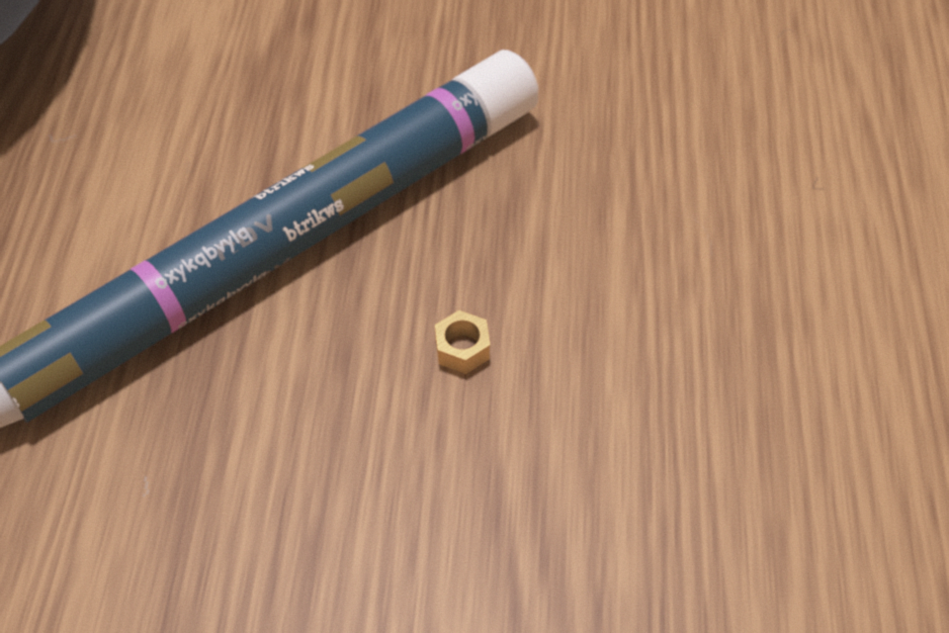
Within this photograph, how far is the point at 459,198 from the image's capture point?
253mm

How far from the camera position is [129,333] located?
0.22 meters

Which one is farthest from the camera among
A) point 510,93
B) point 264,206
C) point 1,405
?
point 510,93

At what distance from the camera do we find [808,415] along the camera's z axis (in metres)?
0.22

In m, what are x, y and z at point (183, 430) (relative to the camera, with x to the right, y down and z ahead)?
(-0.052, 0.020, 0.222)

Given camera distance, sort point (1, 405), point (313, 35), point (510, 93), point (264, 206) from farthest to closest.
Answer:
point (313, 35)
point (510, 93)
point (264, 206)
point (1, 405)

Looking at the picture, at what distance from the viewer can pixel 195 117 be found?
0.874ft

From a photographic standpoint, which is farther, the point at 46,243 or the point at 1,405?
the point at 46,243

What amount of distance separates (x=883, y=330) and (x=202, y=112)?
14.8 cm

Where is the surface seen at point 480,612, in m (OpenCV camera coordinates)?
(0.001, 0.048, 0.202)

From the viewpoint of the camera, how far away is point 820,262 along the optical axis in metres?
0.24

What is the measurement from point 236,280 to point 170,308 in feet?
0.04

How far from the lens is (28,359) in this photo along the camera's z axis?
0.702ft

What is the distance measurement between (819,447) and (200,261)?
0.384ft

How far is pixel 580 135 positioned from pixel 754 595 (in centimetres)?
10.6

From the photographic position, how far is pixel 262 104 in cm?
26.8

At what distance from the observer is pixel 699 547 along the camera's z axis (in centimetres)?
20.9

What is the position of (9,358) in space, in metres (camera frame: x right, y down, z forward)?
(-0.081, 0.007, 0.214)

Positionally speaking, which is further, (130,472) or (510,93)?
(510,93)

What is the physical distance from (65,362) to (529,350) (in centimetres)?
8.3

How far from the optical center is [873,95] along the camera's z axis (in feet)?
0.89

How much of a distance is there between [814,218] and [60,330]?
14.7 centimetres
